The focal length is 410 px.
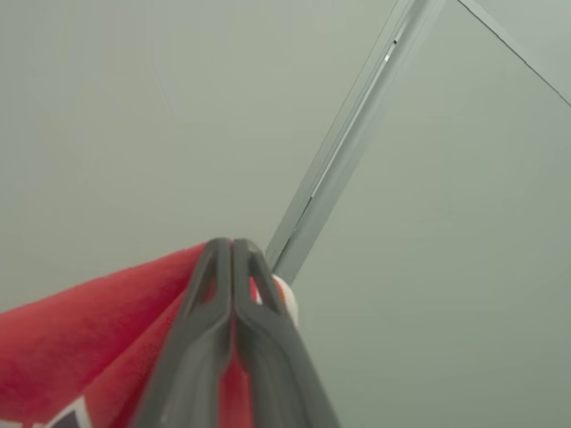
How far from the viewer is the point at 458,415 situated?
37.08 inches

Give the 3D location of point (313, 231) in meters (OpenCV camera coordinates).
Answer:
(0.046, 0.030, 0.708)

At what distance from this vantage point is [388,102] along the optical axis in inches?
27.64

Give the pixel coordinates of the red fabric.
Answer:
(20, 379)

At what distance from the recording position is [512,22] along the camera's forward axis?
2.455 ft

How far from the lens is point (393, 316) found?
80.9cm

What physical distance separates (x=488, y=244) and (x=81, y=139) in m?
0.777

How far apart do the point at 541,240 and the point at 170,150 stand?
79.5 cm

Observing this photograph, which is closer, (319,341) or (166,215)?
(166,215)

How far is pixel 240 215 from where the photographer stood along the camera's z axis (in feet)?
2.126

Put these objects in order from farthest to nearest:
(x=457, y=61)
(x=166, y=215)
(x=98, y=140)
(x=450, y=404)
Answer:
(x=450, y=404) → (x=457, y=61) → (x=166, y=215) → (x=98, y=140)

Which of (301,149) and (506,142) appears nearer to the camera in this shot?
(301,149)

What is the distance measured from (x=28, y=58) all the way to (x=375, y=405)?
0.848 meters

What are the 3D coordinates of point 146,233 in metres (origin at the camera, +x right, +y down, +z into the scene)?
(-0.204, 0.029, 0.589)

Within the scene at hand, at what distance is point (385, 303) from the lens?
79.4 cm

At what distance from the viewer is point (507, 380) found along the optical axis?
97.9 cm

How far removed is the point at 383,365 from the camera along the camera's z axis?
82.3 centimetres

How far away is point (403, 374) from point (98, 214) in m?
0.665
